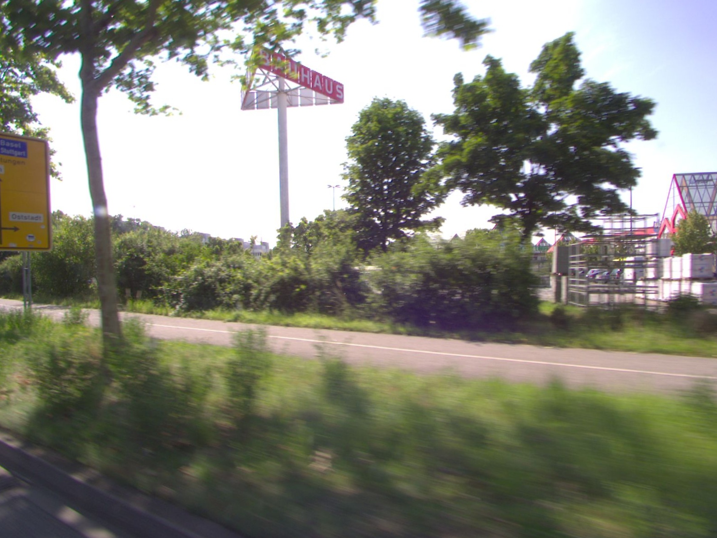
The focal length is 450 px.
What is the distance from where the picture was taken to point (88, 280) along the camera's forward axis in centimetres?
2870

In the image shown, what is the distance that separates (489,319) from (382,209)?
9.99 m

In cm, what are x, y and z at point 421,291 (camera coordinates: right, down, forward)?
(165, 57, 1161)

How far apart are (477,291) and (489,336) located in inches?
61.0

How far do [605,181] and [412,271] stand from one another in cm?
591

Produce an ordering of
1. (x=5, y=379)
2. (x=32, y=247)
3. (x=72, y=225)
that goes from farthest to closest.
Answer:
(x=72, y=225)
(x=32, y=247)
(x=5, y=379)

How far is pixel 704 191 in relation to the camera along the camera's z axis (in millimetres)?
65059

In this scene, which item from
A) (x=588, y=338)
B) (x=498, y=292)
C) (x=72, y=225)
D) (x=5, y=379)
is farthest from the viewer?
(x=72, y=225)

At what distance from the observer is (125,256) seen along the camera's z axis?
2184 centimetres

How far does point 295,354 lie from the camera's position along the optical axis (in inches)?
328

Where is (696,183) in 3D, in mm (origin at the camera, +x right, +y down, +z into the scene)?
(49134, -11956, 63151)

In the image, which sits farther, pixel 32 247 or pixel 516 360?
pixel 32 247

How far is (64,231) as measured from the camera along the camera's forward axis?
25264 millimetres

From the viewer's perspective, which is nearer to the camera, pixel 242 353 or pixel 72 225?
pixel 242 353

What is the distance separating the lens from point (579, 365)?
6.96 meters

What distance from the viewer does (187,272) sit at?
693 inches

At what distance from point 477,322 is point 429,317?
5.45 ft

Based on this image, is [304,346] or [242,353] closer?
[242,353]

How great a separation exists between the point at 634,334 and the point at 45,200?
15.6 m

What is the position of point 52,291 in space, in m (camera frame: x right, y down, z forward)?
(-19.46, 1.40, 29.28)

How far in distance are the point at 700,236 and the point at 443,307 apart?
38.3 m

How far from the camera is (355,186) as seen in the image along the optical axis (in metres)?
21.8

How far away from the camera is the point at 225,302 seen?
1619cm
